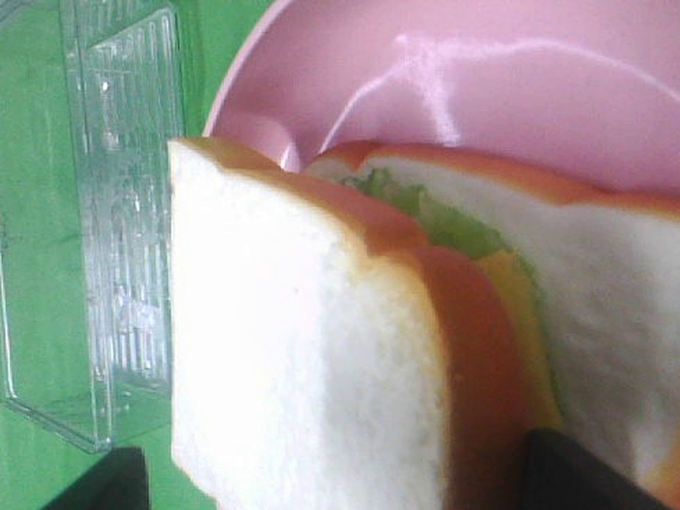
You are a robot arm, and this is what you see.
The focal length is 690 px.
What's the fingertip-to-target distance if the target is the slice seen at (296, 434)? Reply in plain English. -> Distance from the fingertips to the slice seen at (296, 434): 2.6 cm.
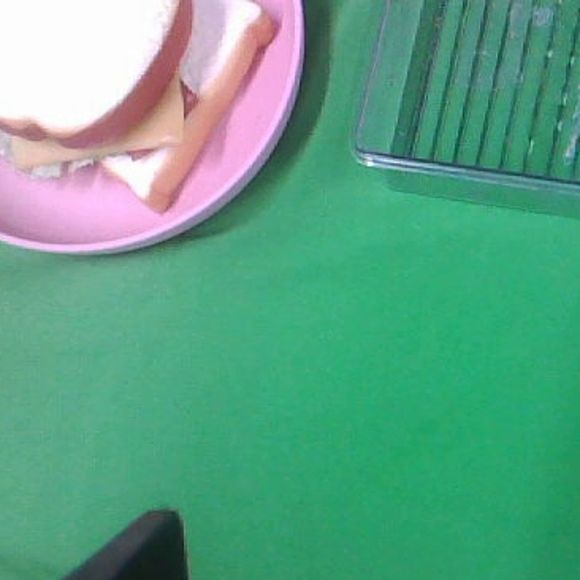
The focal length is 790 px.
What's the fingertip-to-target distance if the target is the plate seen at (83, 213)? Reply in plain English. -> Distance from the fingertips to the plate: 32.4 cm.
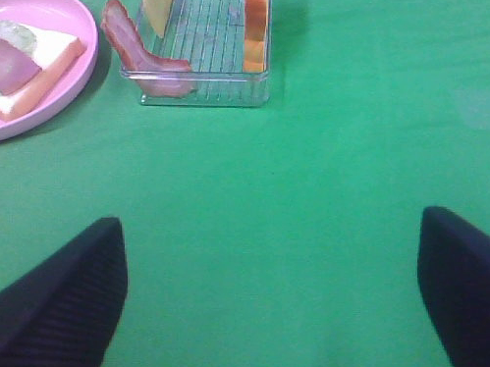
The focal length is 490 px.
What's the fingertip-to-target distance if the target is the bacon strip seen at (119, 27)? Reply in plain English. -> Distance from the fingertips to the bacon strip seen at (119, 27): 35.6 cm.
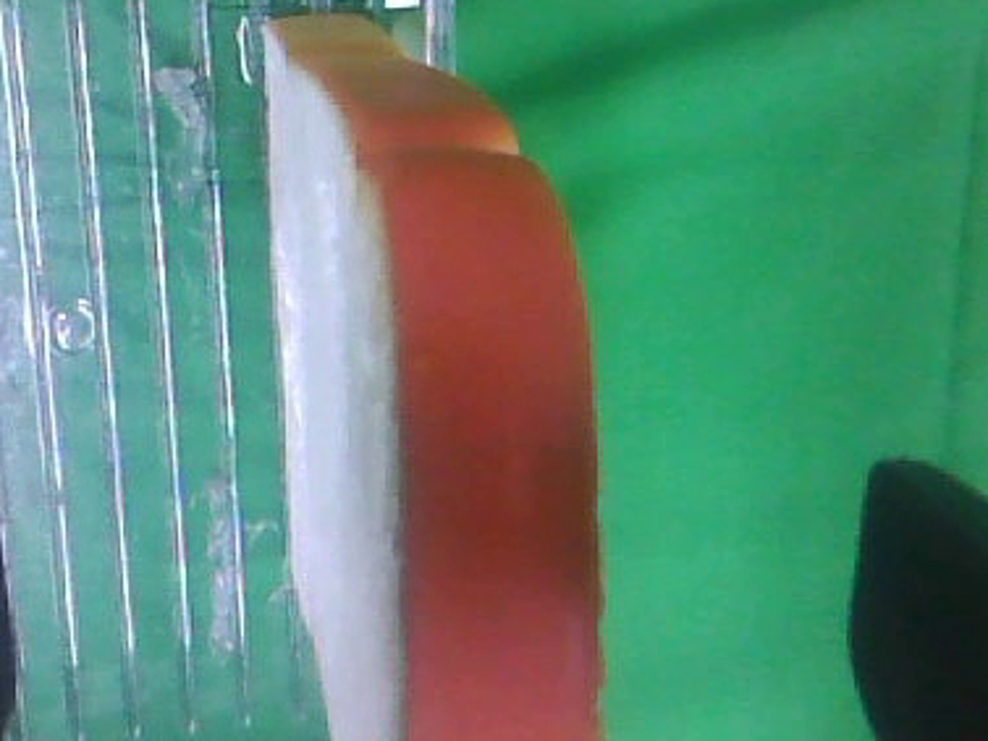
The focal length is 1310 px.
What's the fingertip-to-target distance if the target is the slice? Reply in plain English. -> Distance from the fingertips to the slice: 2.3 cm.
